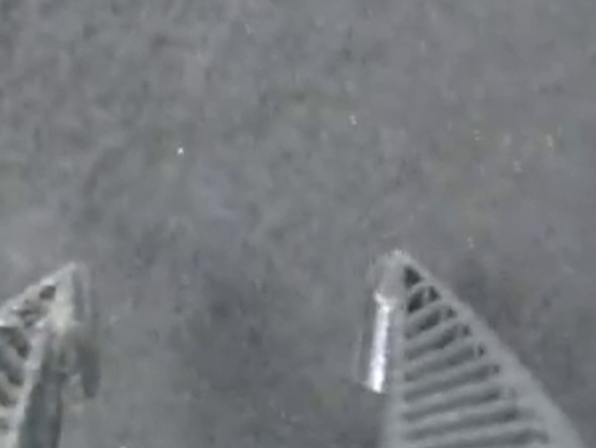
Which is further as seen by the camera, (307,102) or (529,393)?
(307,102)

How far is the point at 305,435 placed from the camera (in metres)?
0.156

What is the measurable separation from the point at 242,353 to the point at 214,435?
0.014 meters

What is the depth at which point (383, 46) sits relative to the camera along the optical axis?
16.4 cm

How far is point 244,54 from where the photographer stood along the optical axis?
0.521ft

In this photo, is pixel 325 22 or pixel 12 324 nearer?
pixel 12 324

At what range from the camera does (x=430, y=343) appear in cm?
11.8

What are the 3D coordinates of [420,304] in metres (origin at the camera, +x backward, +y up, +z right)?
(-0.128, -0.011, 0.017)

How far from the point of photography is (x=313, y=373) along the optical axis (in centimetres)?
15.7

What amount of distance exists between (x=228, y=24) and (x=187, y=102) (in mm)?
16

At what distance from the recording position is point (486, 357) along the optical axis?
0.113 metres

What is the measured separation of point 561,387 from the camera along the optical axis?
164mm

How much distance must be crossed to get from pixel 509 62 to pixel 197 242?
6.5cm

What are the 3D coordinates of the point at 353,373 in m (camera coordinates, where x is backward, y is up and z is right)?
(-0.158, -0.025, 0.009)

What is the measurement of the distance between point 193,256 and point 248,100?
1.16 inches

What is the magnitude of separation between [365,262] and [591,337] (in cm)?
4.1

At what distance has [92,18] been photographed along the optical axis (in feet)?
0.506

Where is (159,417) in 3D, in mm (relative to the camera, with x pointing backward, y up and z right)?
(-152, -33, -23)

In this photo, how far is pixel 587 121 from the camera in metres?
0.169

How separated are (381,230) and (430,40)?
0.036m

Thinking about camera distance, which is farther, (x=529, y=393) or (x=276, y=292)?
(x=276, y=292)
